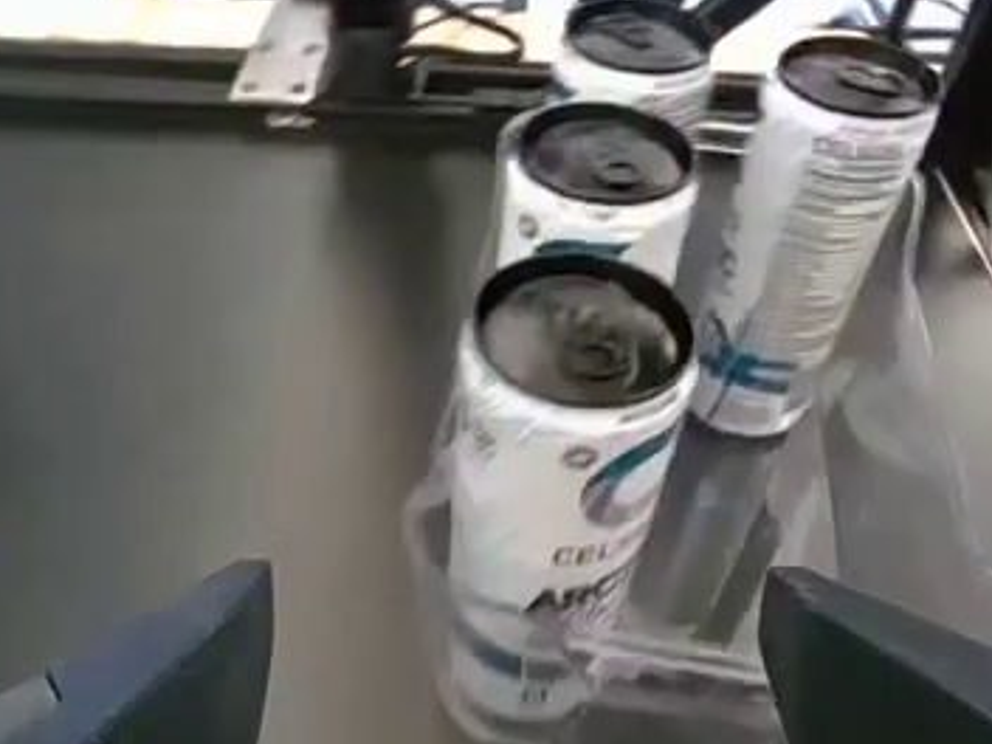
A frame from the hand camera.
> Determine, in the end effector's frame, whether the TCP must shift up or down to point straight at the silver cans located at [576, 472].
down
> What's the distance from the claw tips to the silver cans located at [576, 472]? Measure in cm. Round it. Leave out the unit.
11
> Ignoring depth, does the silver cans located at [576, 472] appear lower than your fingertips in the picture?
no
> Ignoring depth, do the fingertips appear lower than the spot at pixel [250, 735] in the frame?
no
